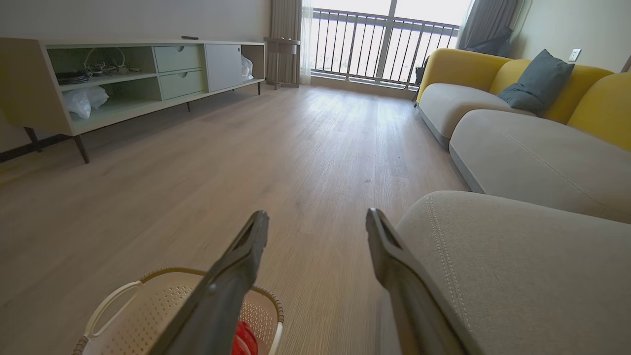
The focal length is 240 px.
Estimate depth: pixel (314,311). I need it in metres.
~0.59 m
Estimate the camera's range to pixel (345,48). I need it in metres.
~3.21 m
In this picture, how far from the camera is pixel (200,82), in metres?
~1.64 m
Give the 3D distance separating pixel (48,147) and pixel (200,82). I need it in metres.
~0.89 m
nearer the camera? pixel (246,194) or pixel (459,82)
Pixel (246,194)
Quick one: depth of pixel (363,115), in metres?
~2.26 m
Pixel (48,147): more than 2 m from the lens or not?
No
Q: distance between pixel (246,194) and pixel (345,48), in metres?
~2.91 m
